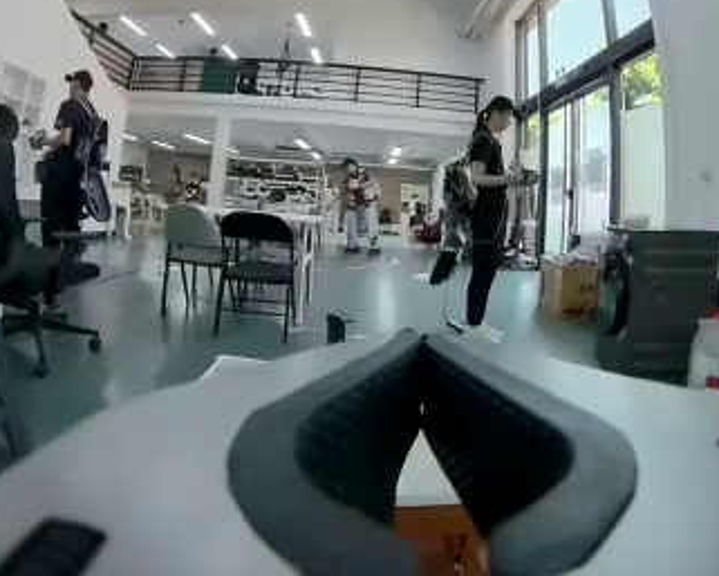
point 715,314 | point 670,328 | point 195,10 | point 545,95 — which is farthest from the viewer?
point 195,10

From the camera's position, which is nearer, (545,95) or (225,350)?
(225,350)

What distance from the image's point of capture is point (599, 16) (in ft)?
7.74

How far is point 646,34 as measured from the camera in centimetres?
175.0

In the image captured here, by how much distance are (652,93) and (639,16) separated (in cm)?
84.8

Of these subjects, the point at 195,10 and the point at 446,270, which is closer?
the point at 446,270

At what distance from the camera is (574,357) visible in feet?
6.22

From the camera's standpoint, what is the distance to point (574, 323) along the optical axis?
2.38 m

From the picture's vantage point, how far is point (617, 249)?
4.862ft

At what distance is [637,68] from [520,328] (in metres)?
2.75

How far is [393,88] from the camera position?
5.38 meters

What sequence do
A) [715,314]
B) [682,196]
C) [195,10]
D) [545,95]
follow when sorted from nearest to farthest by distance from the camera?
[715,314], [682,196], [545,95], [195,10]

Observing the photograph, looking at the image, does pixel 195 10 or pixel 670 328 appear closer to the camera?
pixel 670 328

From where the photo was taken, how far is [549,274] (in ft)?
8.71

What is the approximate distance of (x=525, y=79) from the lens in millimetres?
4430

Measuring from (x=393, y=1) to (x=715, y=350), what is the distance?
6.90 metres

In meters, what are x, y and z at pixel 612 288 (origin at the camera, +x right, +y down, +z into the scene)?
(1.336, 0.082, 1.554)

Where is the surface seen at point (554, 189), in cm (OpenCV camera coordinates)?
(257.6, -119.2, 387.3)

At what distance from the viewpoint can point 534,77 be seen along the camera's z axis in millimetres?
4146

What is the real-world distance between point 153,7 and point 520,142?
297.32 inches

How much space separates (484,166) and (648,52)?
2265 mm

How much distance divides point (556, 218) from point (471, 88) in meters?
3.25

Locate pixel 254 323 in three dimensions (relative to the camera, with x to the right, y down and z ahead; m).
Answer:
(-0.710, 0.258, 2.383)
